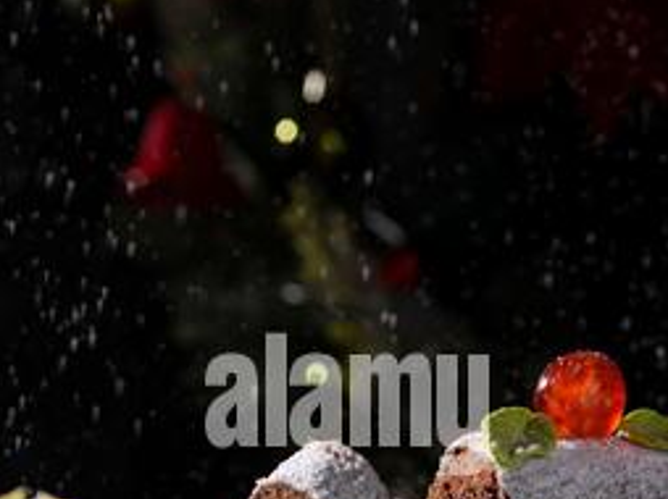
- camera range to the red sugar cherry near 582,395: 0.95 metres
